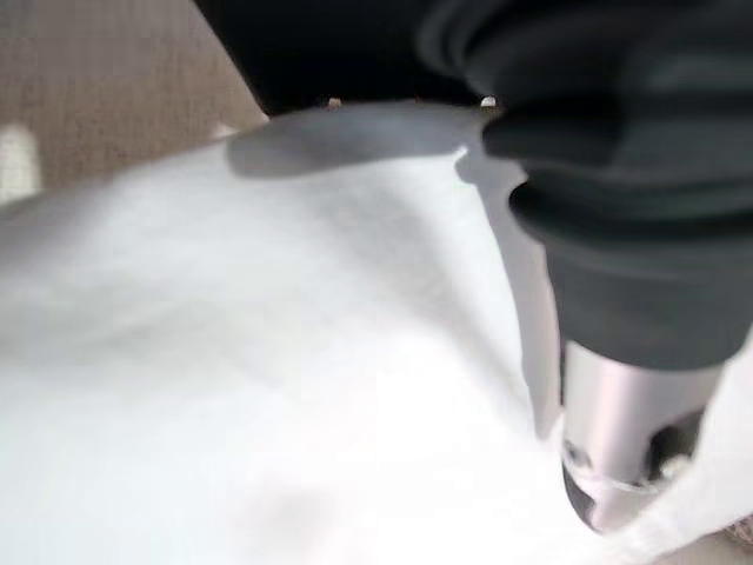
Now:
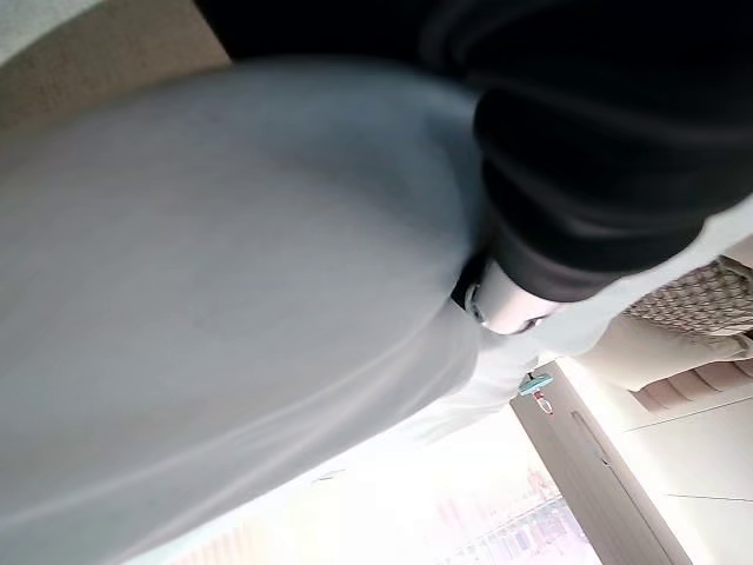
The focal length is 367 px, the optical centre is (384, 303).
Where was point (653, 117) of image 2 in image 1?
on the gripper
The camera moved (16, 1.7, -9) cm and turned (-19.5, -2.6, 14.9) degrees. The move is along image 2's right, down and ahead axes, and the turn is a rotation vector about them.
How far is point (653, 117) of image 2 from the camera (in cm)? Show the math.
Match in image 1: it moves with the camera, so can't triangulate
Estimated depth: about 9.7 cm
